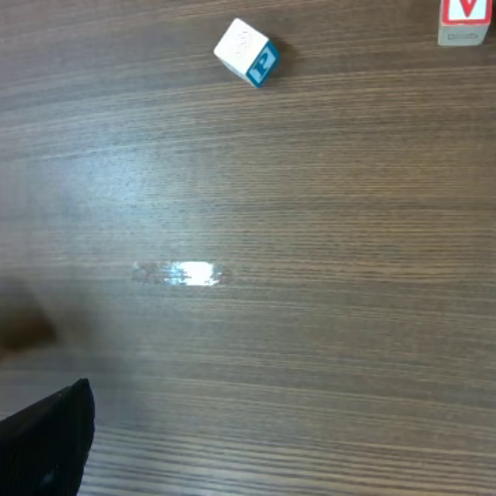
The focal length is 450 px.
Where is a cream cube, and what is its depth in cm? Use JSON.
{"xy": [470, 25], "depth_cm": 28.6}
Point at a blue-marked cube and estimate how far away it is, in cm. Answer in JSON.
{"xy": [247, 53], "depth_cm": 31.4}
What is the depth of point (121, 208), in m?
0.367
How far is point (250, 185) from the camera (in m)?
0.344
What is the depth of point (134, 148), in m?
0.365
